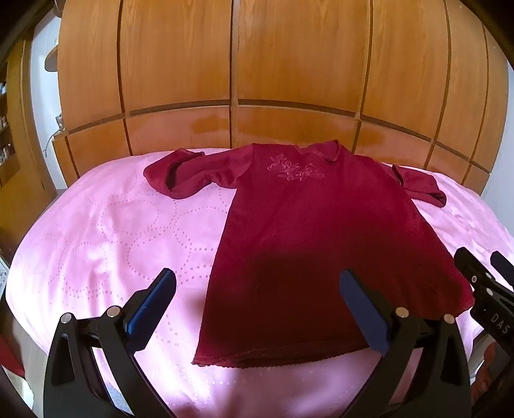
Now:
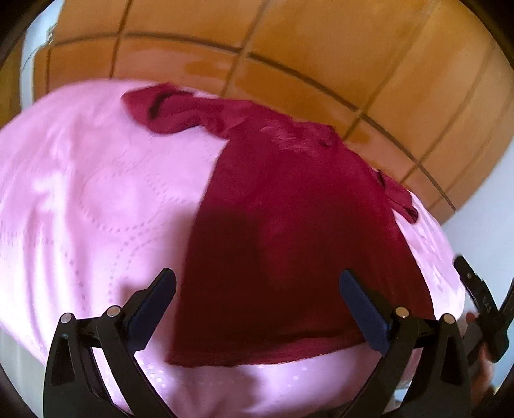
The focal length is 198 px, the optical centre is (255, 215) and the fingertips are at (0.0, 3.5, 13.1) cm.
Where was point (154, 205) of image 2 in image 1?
[184, 255]
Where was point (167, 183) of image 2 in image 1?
[192, 237]
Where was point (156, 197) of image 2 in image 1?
[184, 249]
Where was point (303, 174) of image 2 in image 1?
[311, 198]
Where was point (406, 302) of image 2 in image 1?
[432, 296]
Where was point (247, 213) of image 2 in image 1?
[260, 248]
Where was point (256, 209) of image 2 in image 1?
[268, 242]
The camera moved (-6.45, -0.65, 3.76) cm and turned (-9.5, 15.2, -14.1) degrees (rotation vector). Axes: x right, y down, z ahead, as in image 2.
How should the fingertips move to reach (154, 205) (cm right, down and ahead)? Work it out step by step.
In image 1: (184, 255)
Lens distortion: small
With the camera's turn undone = (184, 255) rotated by (9.5, -15.2, 14.1) degrees = (114, 197)
Shift in x = 114 − 154 = -40 px
Pixels from centre = 114 − 255 = -141 px
Depth = (focal length × move right − pixels from centre × move ahead) / shift = (198 × (-6.45) − (-141) × 3.76) / (-40) = (-1277.1 − (-530.16)) / (-40) = -746.94 / (-40) = 18.7 cm
Right of the camera ≈ -10.5 cm
Down from the camera ≈ -1.1 cm
From the fingertips = (right, down, depth) − fingertips = (-10.5, -1.1, 18.7) − (0.0, 3.5, 13.1) = (-10.5, -4.6, 5.6) cm
Between the fingers? no
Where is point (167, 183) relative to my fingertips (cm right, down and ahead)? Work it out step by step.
In image 1: (192, 237)
Lens distortion: small
With the camera's turn undone = (192, 237) rotated by (9.5, -15.2, 14.1) degrees = (128, 180)
Shift in x = 128 − 167 = -39 px
Pixels from centre = 128 − 255 = -127 px
Depth = (focal length × move right − pixels from centre × move ahead) / shift = (198 × (-6.45) − (-127) × 3.76) / (-39) = (-1277.1 − (-477.52)) / (-39) = -799.58 / (-39) = 20.5 cm
Right of the camera ≈ -9.9 cm
Down from the camera ≈ -3.7 cm
From the fingertips = (right, down, depth) − fingertips = (-9.9, -3.7, 20.5) − (0.0, 3.5, 13.1) = (-9.9, -7.2, 7.4) cm
Between the fingers? no
